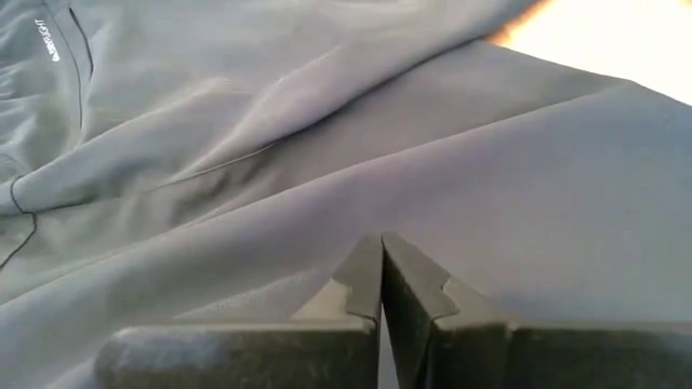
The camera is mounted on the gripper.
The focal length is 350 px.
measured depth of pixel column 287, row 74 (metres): 0.23
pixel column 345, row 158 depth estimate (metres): 0.20
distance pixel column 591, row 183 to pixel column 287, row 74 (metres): 0.18
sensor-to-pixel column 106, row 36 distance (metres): 0.27
